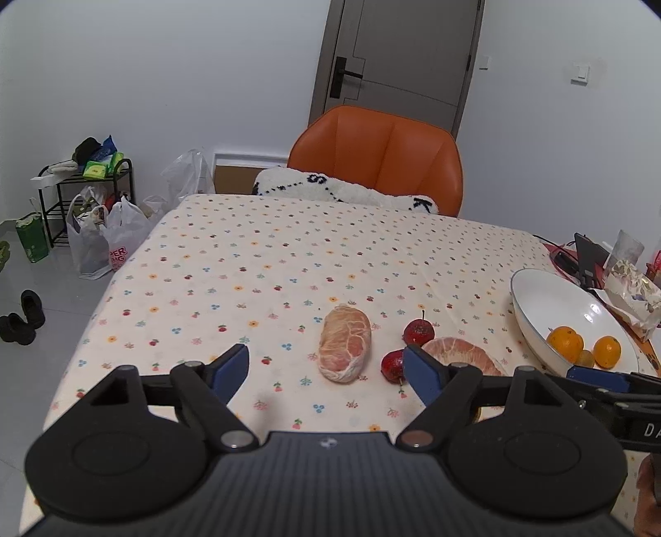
distance from camera to the white cushion at 343,191?
A) 748 millimeters
B) 386 millimeters
A) 748 millimeters
From where the camera stands, is the spot at 504,104 or the orange chair at 378,158 closer?
A) the spot at 504,104
B) the orange chair at 378,158
B) the orange chair at 378,158
How much further from the lens than the spot at 146,415 is the spot at 348,278?
A) 262 millimeters
B) 398 millimeters
A) 262 millimeters
Checking: how far is the spot at 224,282 from my camera right now?
A) 282 millimeters
B) 544 millimeters
A) 282 millimeters
Depth ordering question: the spot at 353,139 in front of the spot at 232,103 relative to the camera?
A) No
B) Yes
B) Yes
